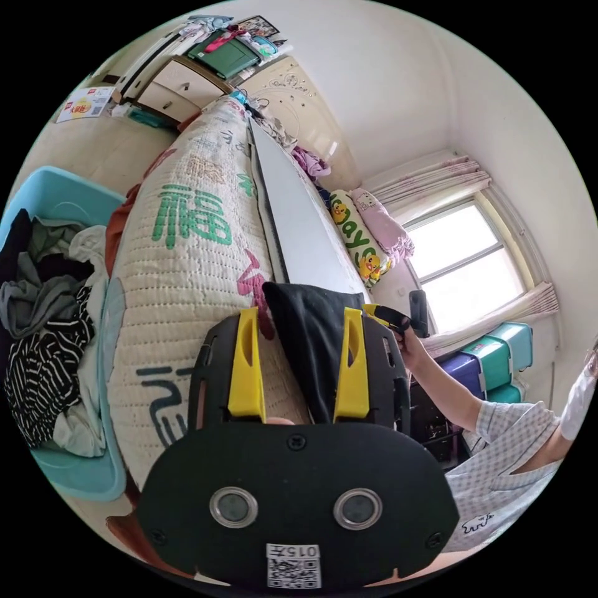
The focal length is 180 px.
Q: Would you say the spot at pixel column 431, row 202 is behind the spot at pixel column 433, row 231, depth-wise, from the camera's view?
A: No.
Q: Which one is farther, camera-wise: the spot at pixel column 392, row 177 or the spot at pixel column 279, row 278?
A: The spot at pixel column 392, row 177.
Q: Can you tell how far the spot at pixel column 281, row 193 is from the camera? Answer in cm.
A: ~45.7 cm.
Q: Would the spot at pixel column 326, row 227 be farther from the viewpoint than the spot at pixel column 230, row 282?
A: Yes.
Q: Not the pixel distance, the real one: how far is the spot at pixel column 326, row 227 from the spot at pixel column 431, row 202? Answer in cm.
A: ~213.8 cm.
